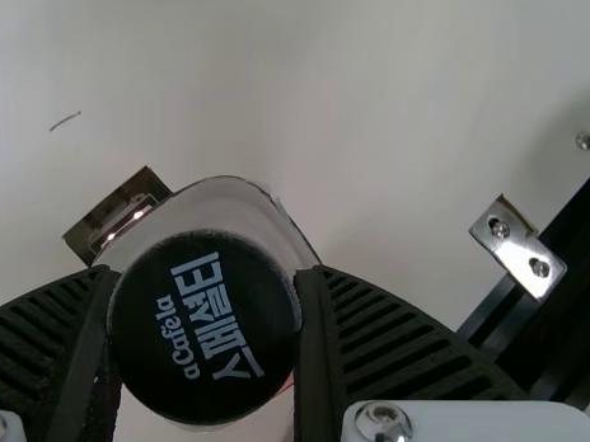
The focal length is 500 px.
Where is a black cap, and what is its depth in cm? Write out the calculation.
Location: (204, 309)
Opposite edges: (189, 423), (217, 231)
Apparent span = √((217 - 189)² + (423 - 231)²) = 194 px
True span ≈ 4.2 cm
Depth = focal length · true span / apparent span = 500 · 4.2 / 194 = 10.8 cm
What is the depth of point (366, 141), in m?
0.34
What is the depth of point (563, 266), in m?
0.35
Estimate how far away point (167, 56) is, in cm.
33.6
